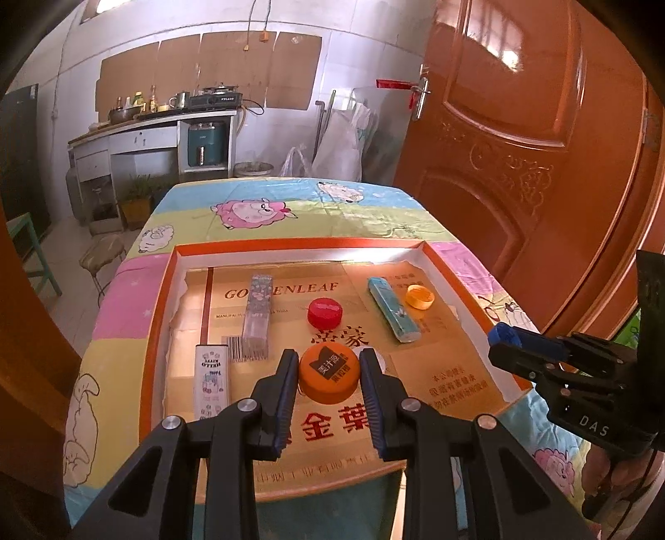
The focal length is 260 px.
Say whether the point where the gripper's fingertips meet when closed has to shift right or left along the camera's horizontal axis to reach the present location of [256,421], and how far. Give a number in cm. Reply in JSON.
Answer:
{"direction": "left", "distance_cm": 2.4}

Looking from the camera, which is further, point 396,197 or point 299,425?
point 396,197

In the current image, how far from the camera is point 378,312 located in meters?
0.244

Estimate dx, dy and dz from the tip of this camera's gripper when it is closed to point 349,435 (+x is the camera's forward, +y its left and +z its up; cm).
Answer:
(2.5, -1.3, -6.4)

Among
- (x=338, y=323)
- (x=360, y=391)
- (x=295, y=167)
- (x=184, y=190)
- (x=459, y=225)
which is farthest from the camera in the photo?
(x=295, y=167)

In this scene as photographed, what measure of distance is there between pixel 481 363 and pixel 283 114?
78.42 inches

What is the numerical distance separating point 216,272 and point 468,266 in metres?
0.357

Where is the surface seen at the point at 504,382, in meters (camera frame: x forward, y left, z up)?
(0.195, -0.170, -0.089)

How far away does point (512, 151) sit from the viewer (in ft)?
1.527

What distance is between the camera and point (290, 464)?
13.4 centimetres

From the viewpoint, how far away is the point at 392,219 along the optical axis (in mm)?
434

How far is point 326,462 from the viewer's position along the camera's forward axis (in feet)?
0.455

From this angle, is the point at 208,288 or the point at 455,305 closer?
the point at 208,288

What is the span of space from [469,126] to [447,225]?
13.64 inches

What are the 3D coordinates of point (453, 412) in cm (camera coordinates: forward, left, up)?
(17.6, -10.1, -10.0)

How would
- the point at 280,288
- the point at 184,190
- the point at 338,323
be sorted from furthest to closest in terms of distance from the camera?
1. the point at 184,190
2. the point at 280,288
3. the point at 338,323

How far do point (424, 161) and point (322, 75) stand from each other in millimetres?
1363

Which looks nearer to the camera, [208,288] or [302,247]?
[208,288]

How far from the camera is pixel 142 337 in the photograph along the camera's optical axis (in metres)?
0.175

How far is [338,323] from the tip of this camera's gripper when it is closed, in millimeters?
90

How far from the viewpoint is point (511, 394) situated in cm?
18.3

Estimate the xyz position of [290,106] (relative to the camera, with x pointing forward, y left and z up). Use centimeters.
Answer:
(153.7, 29.9, 138.2)

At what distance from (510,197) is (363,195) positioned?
0.403 m

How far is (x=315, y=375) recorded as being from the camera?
0.368 feet

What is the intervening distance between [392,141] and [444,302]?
141.3 cm

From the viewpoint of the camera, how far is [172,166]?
1380 millimetres

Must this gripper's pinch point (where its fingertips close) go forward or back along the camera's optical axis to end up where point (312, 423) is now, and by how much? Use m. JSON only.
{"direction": "forward", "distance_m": 0.026}
